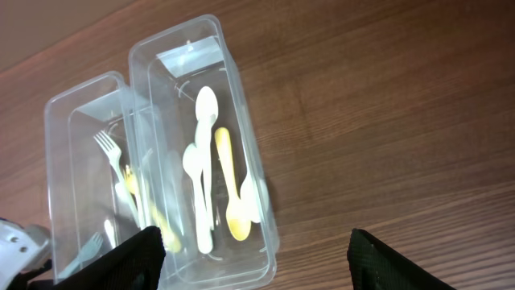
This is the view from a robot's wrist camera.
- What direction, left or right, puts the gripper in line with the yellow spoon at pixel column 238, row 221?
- left
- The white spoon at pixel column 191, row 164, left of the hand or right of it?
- left
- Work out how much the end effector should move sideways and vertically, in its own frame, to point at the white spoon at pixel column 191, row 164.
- 9.6 cm left, then 11.9 cm down
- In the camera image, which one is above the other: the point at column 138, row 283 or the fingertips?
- the fingertips
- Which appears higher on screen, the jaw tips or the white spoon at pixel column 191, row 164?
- the white spoon at pixel column 191, row 164
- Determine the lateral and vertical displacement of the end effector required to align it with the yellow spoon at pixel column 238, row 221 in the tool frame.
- 2.4 cm left, then 16.7 cm down
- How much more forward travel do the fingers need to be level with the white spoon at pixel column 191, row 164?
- 26.9 cm
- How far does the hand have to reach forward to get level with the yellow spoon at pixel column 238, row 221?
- 20.0 cm
